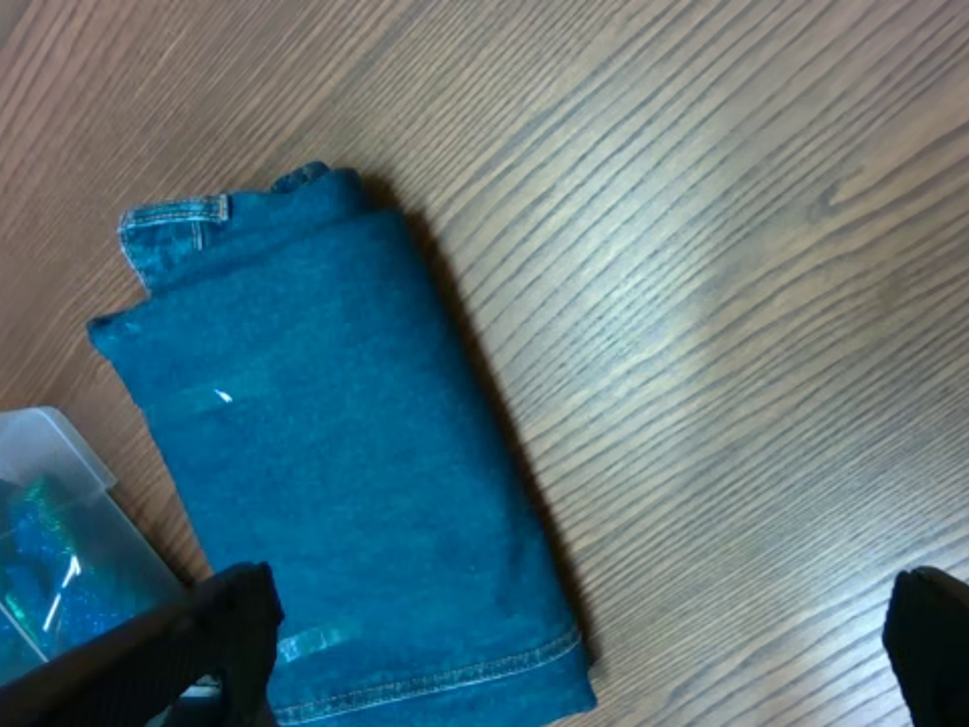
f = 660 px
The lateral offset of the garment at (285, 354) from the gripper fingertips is 14 cm to the left.
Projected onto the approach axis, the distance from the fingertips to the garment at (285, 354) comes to 21 cm.
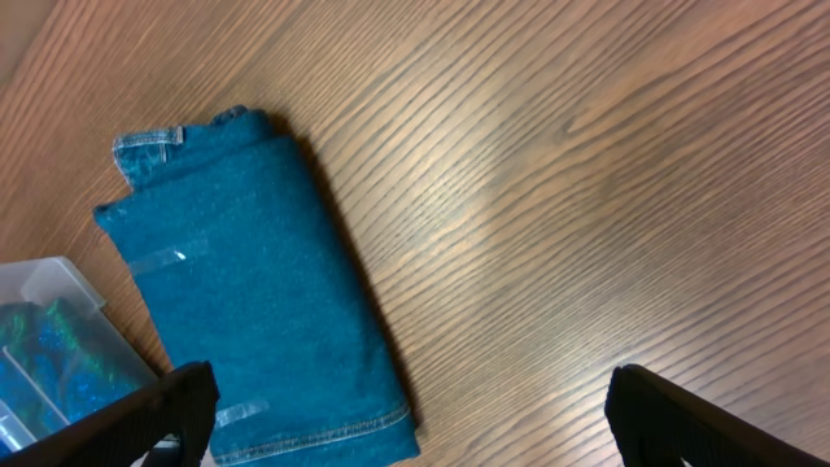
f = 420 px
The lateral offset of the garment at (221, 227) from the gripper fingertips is 14 cm to the left.
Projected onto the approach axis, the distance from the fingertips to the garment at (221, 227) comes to 21 cm.
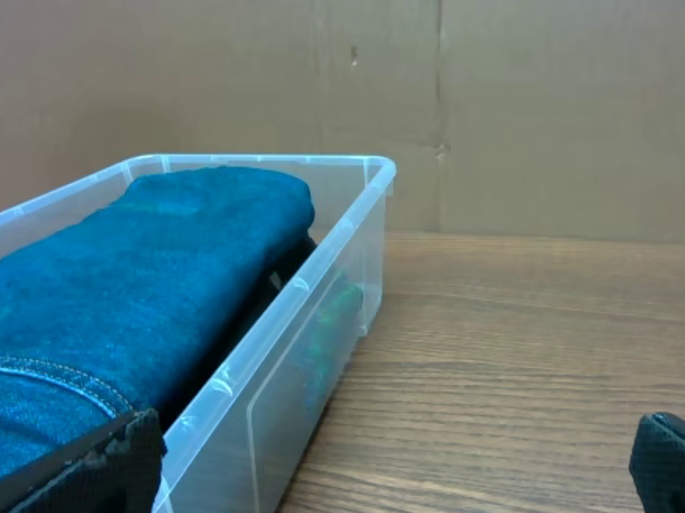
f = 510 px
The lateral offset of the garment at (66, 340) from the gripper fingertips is 16 cm to the left.
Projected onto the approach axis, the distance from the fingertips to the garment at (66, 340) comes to 13 cm.
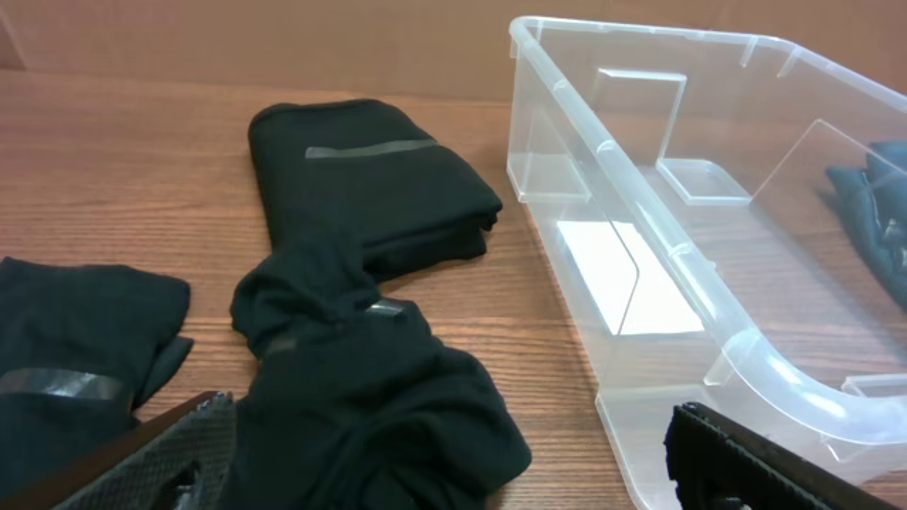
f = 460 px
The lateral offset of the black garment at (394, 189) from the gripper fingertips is 4 cm to the left.
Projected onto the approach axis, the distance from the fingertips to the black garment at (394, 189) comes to 25 cm.
